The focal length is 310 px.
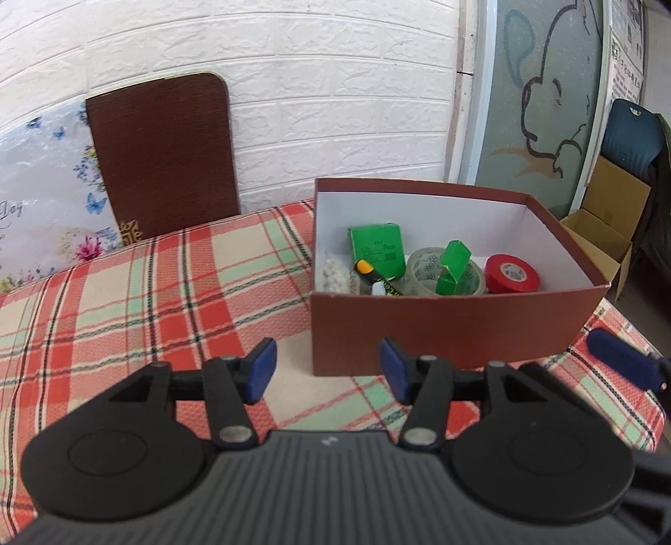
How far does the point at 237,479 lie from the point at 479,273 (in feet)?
1.057

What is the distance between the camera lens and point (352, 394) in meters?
0.254

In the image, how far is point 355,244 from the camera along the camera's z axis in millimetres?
346

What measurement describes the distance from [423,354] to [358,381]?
63mm

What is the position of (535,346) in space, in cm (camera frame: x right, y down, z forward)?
(20.6, 7.5, 25.2)

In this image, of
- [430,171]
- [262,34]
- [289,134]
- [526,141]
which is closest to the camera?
[262,34]

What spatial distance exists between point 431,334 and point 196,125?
411mm

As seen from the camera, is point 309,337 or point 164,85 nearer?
point 309,337

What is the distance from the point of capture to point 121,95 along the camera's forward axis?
12.38 inches

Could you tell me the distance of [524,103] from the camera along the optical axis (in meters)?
0.652

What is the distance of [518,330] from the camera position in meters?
0.230

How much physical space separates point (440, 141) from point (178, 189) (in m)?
0.559

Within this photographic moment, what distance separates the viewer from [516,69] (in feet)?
1.879

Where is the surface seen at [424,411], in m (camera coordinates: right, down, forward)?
(0.024, 0.034, 0.068)

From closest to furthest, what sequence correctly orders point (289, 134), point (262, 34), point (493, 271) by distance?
point (493, 271) → point (262, 34) → point (289, 134)

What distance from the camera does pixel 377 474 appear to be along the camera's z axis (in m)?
0.050

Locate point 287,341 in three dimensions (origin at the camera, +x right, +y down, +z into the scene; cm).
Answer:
(-3.9, 6.9, 29.8)

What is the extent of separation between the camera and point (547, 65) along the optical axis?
0.603 metres

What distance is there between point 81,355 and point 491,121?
915 mm

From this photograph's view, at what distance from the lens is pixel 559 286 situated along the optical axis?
11.38 inches

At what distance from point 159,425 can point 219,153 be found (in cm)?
44.9

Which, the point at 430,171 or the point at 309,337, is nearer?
the point at 309,337
